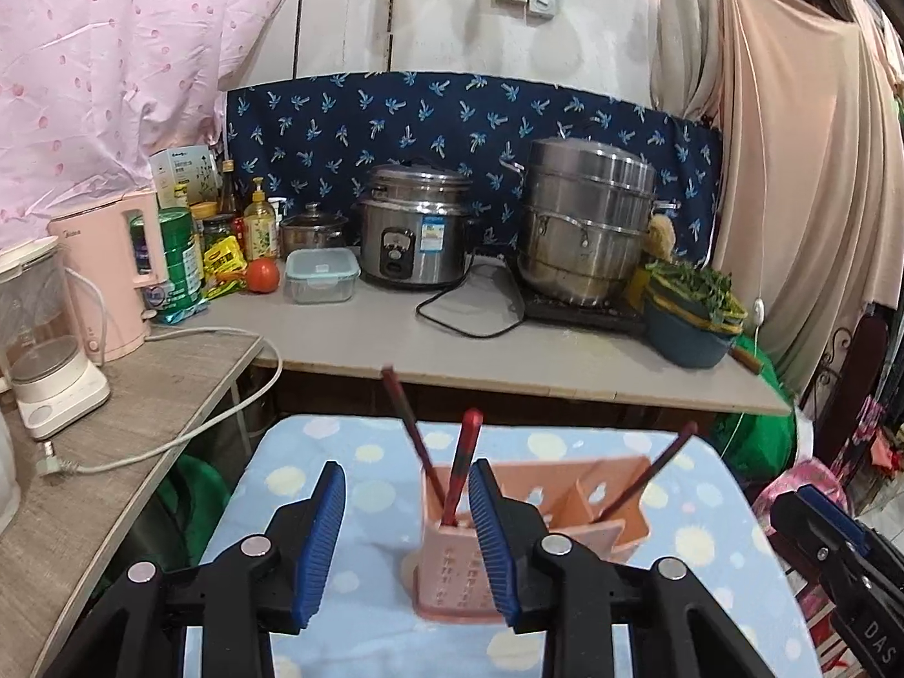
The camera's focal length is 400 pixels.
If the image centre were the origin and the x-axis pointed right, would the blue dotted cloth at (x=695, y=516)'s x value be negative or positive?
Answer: positive
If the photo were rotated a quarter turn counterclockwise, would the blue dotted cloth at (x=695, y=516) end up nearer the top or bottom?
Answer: top
